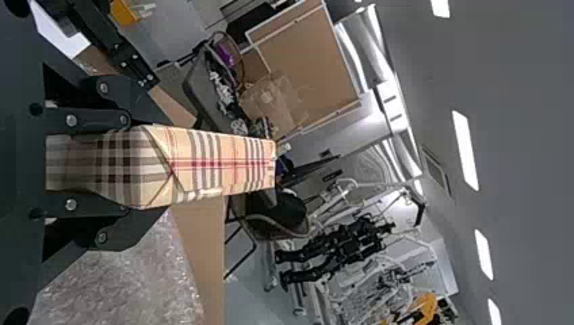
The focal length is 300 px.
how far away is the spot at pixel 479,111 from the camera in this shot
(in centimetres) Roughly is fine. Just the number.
309
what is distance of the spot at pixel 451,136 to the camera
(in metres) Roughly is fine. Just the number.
4.04
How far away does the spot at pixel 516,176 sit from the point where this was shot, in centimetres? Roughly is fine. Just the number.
302
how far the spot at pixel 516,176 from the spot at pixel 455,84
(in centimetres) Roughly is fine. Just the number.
117
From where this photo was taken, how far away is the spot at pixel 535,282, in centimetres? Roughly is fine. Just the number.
376
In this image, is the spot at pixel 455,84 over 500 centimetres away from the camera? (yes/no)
no
